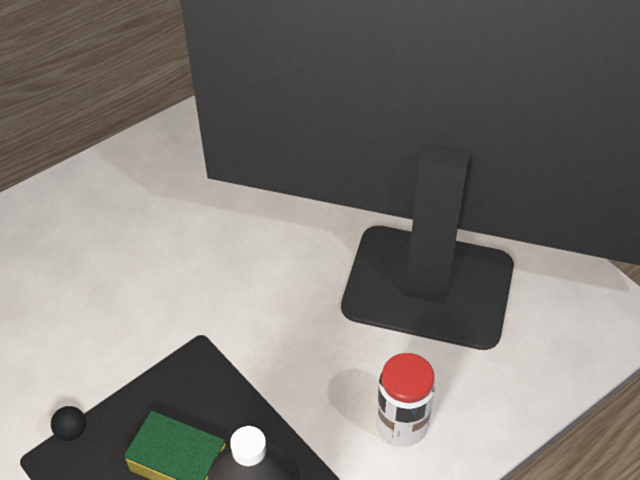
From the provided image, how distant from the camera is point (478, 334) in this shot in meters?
1.25

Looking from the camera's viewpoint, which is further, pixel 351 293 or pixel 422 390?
pixel 351 293

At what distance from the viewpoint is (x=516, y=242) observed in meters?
1.36

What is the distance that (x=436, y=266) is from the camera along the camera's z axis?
1.22 m

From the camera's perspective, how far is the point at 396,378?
1.08 metres

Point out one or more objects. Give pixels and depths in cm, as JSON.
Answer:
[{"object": "monitor", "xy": [431, 136], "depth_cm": 107.9}, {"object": "sponge", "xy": [172, 450], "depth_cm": 111.2}]

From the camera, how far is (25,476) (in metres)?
1.14

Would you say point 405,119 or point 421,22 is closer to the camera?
point 421,22

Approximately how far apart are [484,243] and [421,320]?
0.17 metres

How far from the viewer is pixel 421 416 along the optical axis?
110.0 cm

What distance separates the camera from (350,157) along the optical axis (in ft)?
3.75

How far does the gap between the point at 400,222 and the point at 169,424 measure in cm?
46.3

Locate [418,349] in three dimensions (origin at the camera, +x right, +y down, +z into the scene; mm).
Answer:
(131, 146, 1246)

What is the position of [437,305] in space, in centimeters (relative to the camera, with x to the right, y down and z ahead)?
(16.0, 8.9, 127.7)

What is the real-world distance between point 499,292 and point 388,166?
0.28 meters

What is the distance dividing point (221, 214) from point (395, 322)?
319 mm

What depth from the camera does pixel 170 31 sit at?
262.6 centimetres

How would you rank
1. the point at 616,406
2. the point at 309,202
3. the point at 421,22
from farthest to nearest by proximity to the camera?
the point at 616,406
the point at 309,202
the point at 421,22
